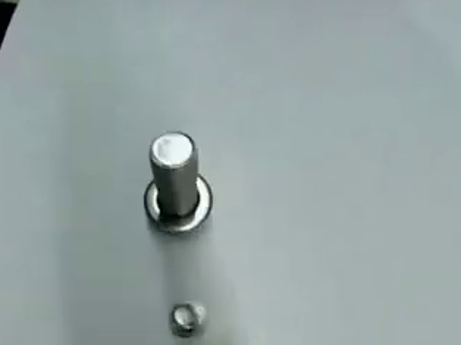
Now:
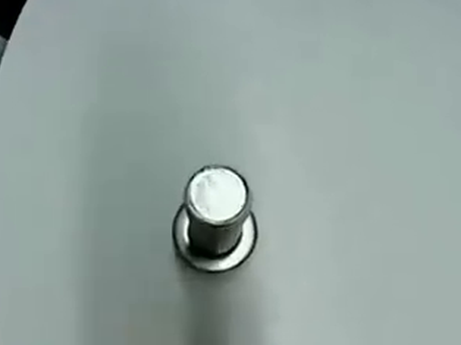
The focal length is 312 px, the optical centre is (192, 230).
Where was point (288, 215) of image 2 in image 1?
[238, 186]
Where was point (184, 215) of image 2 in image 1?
[152, 186]
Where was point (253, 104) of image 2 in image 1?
[200, 106]
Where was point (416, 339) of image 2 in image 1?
[376, 279]
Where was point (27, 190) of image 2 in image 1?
[19, 193]
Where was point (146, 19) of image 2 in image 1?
[107, 49]
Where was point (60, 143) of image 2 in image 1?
[45, 153]
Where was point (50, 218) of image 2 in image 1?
[41, 212]
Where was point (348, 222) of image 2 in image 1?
[291, 186]
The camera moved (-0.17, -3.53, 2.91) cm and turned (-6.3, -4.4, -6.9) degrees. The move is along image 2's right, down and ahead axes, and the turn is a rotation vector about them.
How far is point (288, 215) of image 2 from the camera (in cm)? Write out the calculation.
In image 1: (238, 186)
Lens distortion: small
Corrected for the turn = (238, 186) rotated by (6.3, 4.4, 6.9) degrees = (271, 157)
Disparity in y = 157 - 215 = -58 px
Pixels from centre = 157 - 230 = -73 px
Depth = (focal length · move down - pixels from centre · move ahead) / disparity = (312 · (-3.53) - (-73) · 2.91) / (-58) = (-1101.36 - (-212.43)) / (-58) = -888.93 / (-58) = 15.3 cm
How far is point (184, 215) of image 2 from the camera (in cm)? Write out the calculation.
In image 1: (152, 186)
Lens distortion: small
Corrected for the turn = (152, 186) rotated by (6.3, 4.4, 6.9) degrees = (183, 148)
Disparity in y = 148 - 215 = -67 px
Pixels from centre = 148 - 230 = -82 px
Depth = (focal length · move down - pixels from centre · move ahead) / disparity = (312 · (-3.53) - (-82) · 2.91) / (-67) = (-1101.36 - (-238.62)) / (-67) = -862.74 / (-67) = 12.9 cm
